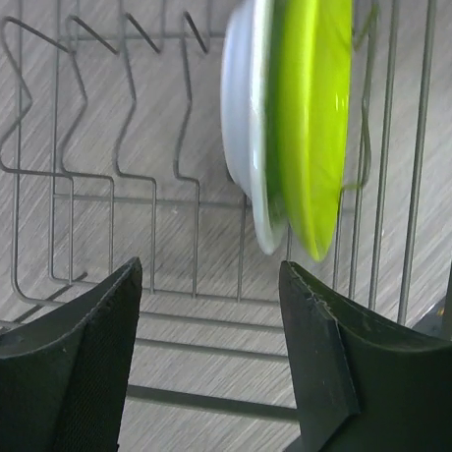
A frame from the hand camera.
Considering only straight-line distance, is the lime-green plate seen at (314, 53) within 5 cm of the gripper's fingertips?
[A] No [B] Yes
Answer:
A
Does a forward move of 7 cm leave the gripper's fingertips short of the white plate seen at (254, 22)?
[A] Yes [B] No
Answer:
B
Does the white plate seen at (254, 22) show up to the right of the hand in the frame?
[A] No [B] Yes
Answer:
B
